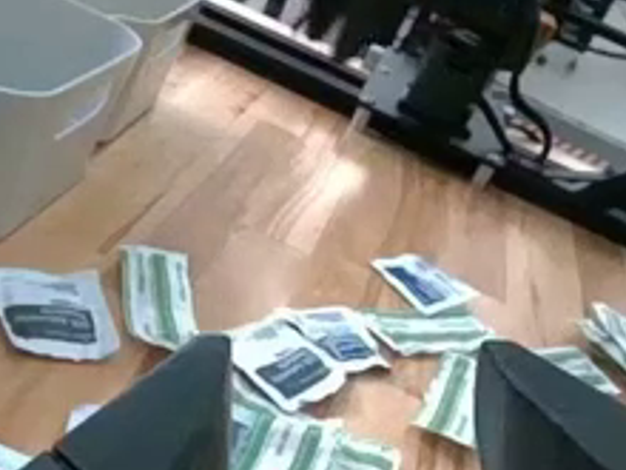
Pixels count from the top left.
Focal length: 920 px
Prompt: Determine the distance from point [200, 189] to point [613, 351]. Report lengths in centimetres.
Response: about 27.0 centimetres

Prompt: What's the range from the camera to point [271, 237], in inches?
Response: about 21.0 inches

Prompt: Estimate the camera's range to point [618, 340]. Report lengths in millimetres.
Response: about 579 millimetres

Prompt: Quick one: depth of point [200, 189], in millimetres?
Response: about 555 millimetres

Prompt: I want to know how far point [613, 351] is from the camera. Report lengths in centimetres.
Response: about 56.9 centimetres

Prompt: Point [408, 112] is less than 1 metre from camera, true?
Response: yes

